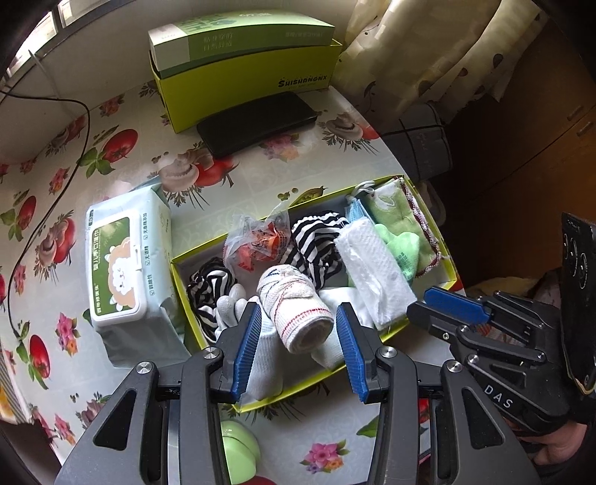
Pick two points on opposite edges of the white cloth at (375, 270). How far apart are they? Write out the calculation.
Real size ≈ 4.4 cm
Opposite edges: (353, 283), (395, 260)
Apparent size = √((395 - 353)² + (283 - 260)²) = 48 px
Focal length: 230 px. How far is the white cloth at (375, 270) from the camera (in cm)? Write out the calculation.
Depth = focal length × real size / apparent size = 230 × 4.4 / 48 = 21.1 cm
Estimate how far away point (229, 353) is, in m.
0.080
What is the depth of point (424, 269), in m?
0.228
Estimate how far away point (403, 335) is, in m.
0.238
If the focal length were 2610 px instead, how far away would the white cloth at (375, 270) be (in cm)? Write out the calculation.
Depth = focal length × real size / apparent size = 2610 × 4.4 / 48 = 239.3 cm
